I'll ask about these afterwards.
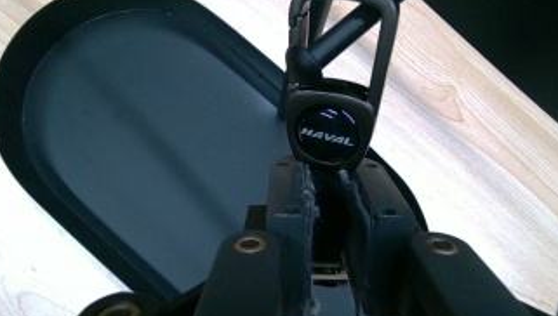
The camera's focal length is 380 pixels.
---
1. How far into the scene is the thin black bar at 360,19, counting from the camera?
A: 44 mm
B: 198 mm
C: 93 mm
C: 93 mm
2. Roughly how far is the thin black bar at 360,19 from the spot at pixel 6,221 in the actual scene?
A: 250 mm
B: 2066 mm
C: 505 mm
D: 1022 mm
A: 250 mm
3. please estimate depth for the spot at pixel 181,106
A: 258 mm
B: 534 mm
A: 258 mm
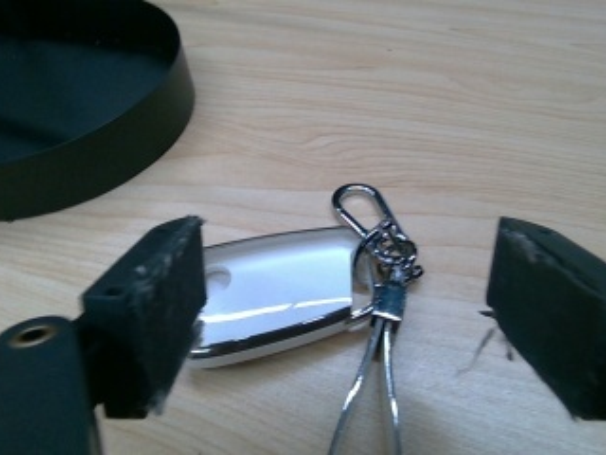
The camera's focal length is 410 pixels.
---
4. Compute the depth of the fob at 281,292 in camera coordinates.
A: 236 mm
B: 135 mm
B: 135 mm
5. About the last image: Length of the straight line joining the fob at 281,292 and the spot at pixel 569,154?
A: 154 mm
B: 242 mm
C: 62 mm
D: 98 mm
A: 154 mm
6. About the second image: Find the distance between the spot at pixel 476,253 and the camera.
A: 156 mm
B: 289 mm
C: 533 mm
A: 156 mm
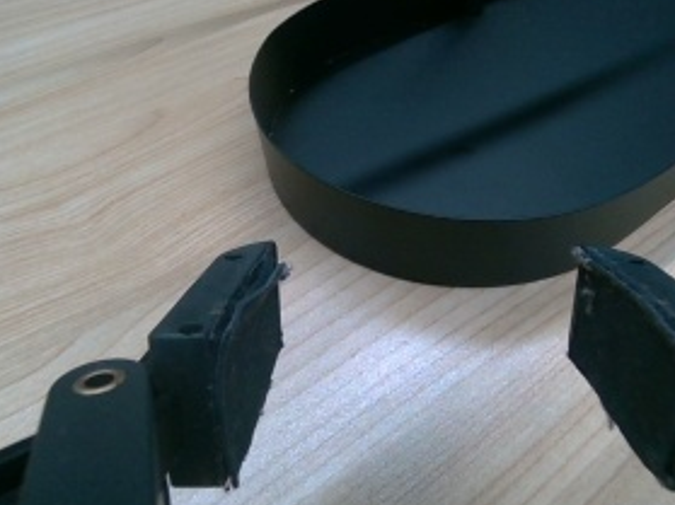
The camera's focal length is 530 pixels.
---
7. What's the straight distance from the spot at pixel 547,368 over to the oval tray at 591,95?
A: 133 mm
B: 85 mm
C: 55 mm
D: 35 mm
A: 133 mm
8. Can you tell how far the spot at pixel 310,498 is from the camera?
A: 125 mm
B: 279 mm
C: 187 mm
A: 125 mm
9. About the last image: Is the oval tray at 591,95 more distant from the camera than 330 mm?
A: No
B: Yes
A: No
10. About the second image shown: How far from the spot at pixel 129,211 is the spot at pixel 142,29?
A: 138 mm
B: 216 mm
A: 138 mm
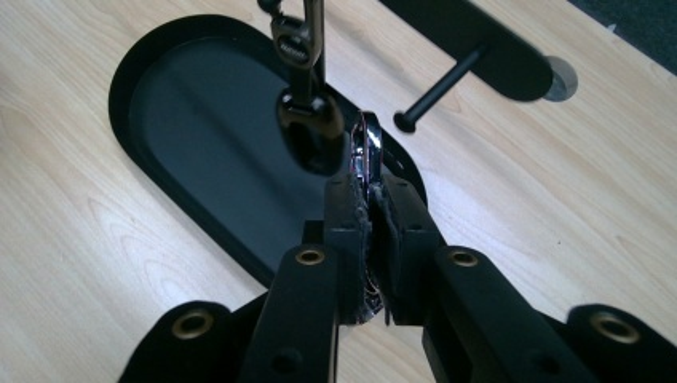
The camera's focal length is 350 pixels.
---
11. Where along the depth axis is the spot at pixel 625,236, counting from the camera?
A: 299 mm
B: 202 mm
A: 299 mm
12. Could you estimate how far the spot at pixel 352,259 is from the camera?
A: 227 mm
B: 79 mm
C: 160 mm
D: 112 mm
B: 79 mm
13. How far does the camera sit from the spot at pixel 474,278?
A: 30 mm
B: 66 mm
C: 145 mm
B: 66 mm
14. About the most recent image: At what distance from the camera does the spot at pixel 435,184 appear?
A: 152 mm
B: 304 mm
B: 304 mm
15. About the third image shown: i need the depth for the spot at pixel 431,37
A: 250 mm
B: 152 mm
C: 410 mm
A: 250 mm
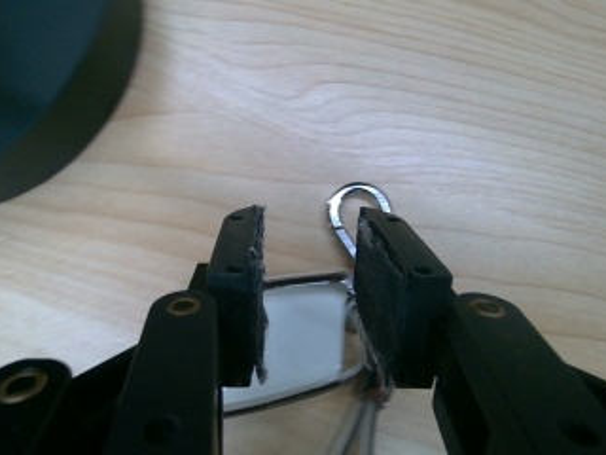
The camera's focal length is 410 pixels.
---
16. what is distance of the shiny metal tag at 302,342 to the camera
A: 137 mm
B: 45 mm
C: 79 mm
A: 137 mm
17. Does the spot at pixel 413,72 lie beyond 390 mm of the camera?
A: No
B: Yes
A: No
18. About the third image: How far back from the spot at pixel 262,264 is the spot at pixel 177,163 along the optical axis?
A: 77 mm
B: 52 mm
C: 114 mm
C: 114 mm
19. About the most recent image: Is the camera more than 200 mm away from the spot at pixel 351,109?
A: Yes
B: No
B: No
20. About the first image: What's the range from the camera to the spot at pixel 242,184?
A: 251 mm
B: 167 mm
A: 251 mm
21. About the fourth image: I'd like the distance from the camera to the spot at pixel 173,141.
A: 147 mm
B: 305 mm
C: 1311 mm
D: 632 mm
B: 305 mm
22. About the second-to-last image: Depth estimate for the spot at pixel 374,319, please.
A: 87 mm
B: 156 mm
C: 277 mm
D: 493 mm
C: 277 mm
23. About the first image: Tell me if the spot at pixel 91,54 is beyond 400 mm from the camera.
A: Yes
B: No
B: No
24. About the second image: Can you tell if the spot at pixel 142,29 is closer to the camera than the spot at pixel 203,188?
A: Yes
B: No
B: No
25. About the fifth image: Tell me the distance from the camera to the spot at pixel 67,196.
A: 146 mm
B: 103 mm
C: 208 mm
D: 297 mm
A: 146 mm
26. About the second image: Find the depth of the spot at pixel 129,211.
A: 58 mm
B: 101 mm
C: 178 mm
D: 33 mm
C: 178 mm
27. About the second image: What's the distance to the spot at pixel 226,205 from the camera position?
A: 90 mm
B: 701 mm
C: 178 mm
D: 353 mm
C: 178 mm
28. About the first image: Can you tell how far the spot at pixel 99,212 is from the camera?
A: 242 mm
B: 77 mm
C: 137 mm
A: 242 mm
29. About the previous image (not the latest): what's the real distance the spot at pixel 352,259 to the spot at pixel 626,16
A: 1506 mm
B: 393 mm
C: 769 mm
A: 1506 mm
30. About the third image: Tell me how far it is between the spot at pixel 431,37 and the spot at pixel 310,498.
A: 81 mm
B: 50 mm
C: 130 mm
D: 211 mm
D: 211 mm
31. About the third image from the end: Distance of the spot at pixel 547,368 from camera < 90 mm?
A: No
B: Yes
A: No
